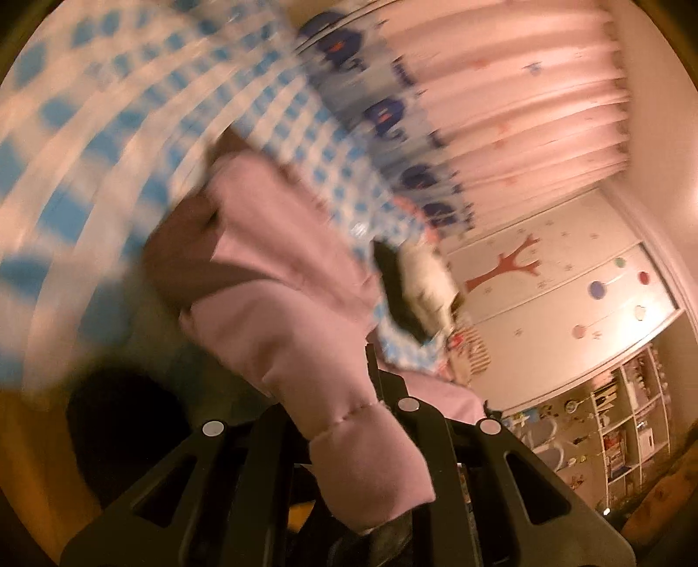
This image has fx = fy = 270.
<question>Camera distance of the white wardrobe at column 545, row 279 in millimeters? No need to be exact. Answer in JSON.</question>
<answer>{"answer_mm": 1500}</answer>
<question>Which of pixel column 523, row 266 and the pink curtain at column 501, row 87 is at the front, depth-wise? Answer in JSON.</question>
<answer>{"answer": "pink curtain at column 501, row 87"}</answer>
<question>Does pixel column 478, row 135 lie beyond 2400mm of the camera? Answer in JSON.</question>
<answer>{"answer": false}</answer>
